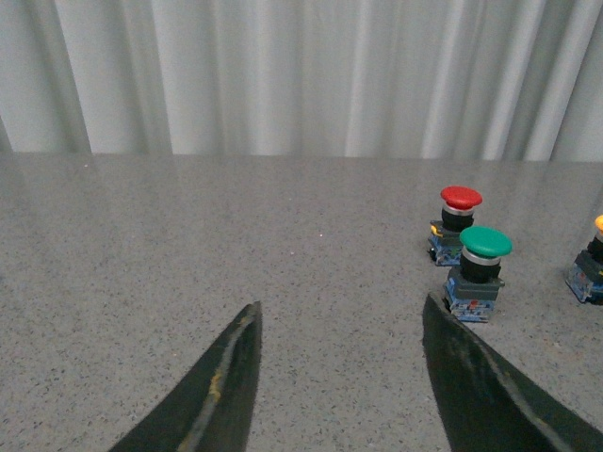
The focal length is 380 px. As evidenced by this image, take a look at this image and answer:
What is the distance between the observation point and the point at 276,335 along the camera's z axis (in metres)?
0.298

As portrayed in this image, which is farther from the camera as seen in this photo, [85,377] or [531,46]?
[531,46]

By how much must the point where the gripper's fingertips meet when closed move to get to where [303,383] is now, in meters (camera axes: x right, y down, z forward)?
(-0.008, 0.086, 0.157)

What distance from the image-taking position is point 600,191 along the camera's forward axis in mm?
563

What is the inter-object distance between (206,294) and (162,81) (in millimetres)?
451

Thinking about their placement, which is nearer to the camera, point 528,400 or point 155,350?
point 528,400

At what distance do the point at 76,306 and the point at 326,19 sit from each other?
545mm

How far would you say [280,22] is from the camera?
59.3 cm

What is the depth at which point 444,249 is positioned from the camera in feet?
1.231

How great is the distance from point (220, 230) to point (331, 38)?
383mm

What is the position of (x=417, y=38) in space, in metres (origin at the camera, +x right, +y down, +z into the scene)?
(0.191, -0.316, 0.609)

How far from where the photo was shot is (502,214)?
49.3 cm

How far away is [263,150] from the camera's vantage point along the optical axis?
27.00 inches

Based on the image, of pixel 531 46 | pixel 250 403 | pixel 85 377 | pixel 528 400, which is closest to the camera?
pixel 528 400

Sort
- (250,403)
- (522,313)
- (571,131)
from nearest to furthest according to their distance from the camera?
(250,403)
(522,313)
(571,131)

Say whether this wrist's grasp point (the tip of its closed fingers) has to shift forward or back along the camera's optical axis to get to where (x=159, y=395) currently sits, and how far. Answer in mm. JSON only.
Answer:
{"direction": "forward", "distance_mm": 148}

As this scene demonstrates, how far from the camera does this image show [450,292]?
12.33 inches

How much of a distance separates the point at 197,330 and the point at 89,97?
54.0cm

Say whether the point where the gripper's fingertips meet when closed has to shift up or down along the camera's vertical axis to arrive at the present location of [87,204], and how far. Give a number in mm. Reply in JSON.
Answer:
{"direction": "up", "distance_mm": 55}

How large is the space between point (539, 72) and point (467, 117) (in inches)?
5.08

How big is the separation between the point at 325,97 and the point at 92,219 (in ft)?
1.374

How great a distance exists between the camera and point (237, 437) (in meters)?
0.078

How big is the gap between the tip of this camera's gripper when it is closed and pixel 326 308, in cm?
23.1

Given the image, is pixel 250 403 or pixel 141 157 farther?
pixel 141 157

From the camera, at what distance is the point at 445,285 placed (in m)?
0.329

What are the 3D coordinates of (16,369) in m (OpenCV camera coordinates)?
(-0.204, 0.099, 0.267)

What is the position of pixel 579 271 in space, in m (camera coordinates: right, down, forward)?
(0.254, 0.036, 0.340)
